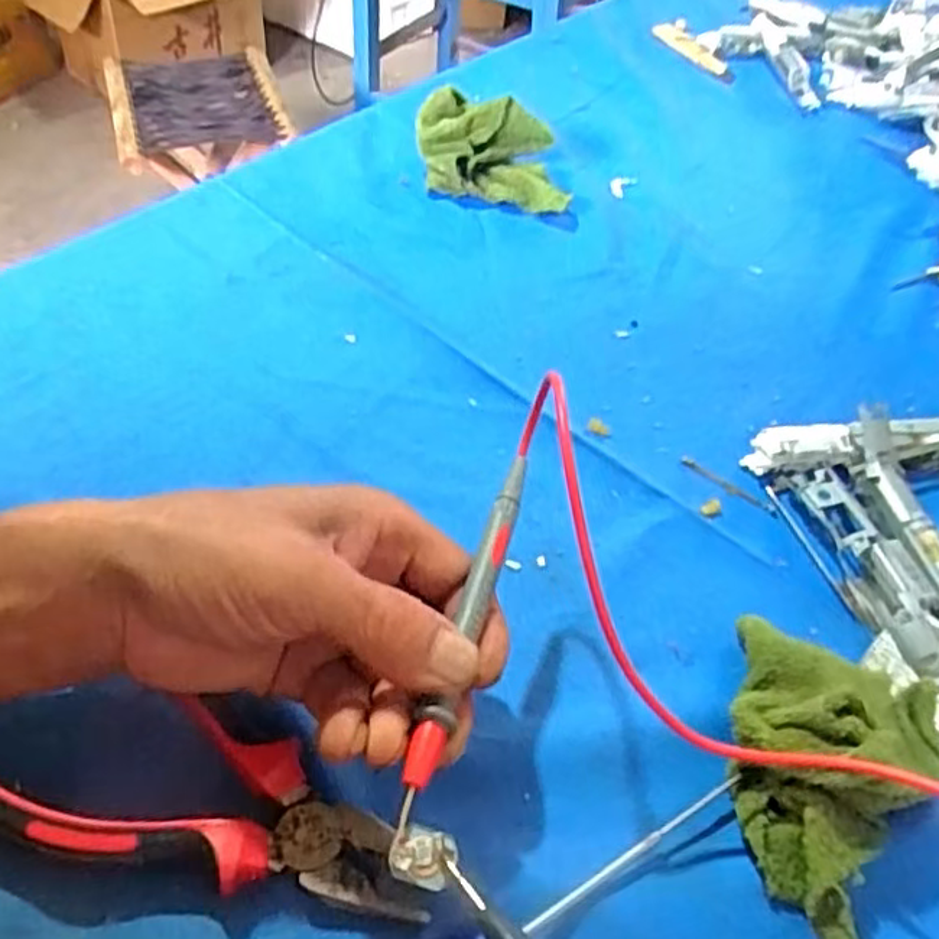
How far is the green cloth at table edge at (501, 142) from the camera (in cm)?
57.1
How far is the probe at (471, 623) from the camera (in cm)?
28.8
